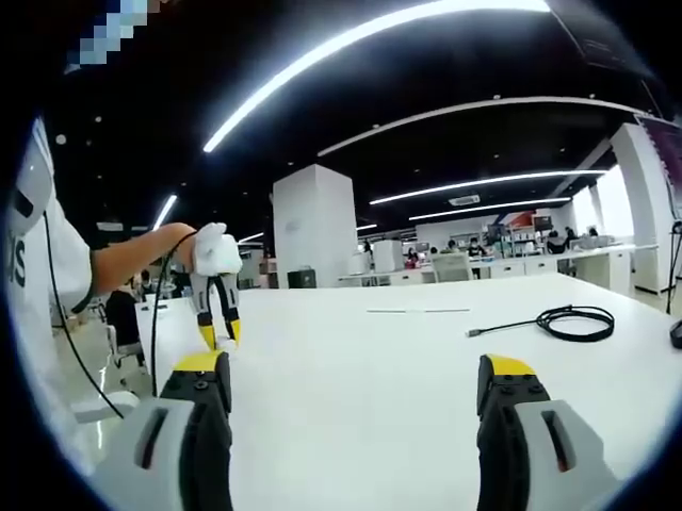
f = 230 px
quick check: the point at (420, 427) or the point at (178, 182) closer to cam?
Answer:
The point at (420, 427).
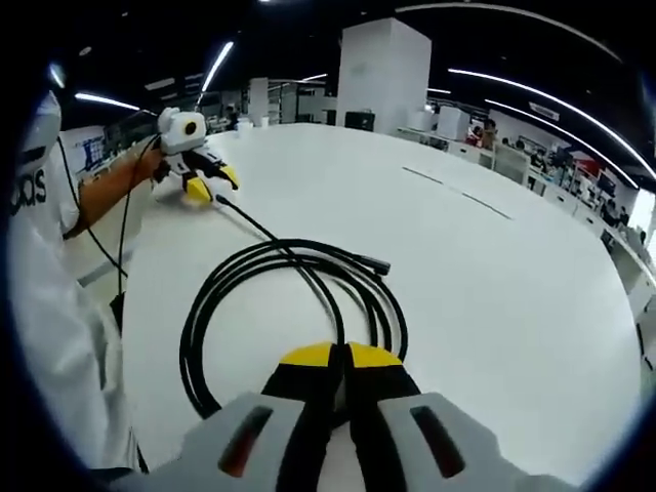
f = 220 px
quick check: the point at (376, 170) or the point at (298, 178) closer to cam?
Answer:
The point at (298, 178).
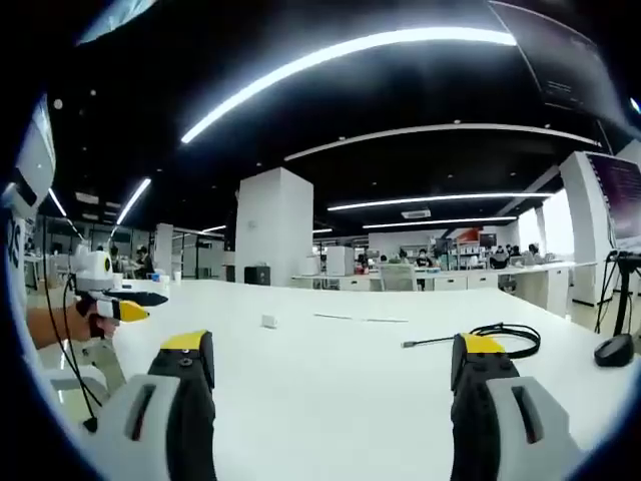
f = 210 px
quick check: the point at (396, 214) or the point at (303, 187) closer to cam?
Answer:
The point at (303, 187).
